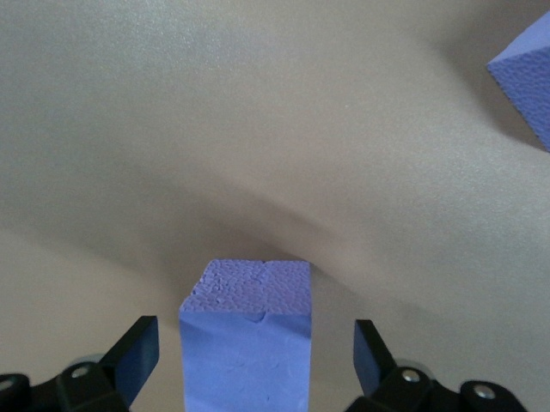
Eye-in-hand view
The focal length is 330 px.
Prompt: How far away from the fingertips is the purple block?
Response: 1.6 cm

